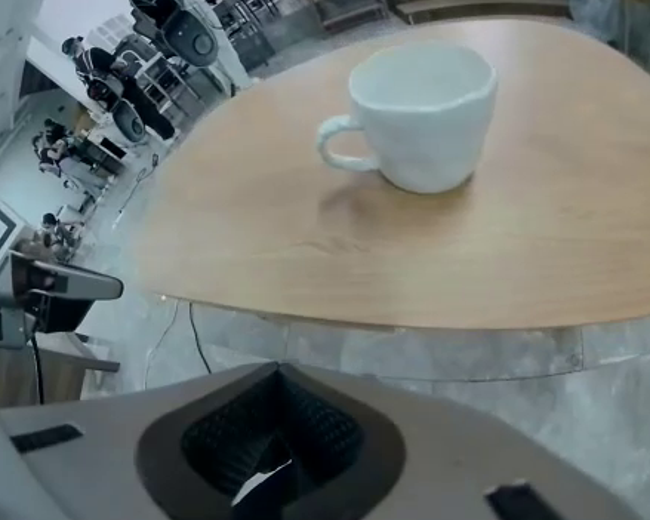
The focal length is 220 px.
Estimate, in the real 3D scene, the distance from the spot at (329, 338) to the mug at (421, 116). Report lengths in centimetres. Tell me briefly.
Answer:
~62.7cm
Length of the straight line joining the spot at (132, 337) and the spot at (418, 261) (centimetres)? Tell me briefly.
Answer:
roughly 153.5cm
Which is at less depth: the mug at (421, 116) or the spot at (91, 125)? Tell me briefly.
Answer:
Going with the mug at (421, 116).
What depth would a depth sensor at the camera report for the spot at (86, 233) (centimetres)? Tell me briefly.
Answer:
It's 241.0cm away.
Quick one: depth of the spot at (175, 276) (centimetres)? Tell me briefly.
Answer:
Close to 27.7cm.
How much distance separates the camera from the spot at (329, 338) (centimetres)? Tell me briefly.
Answer:
Approximately 65.9cm.
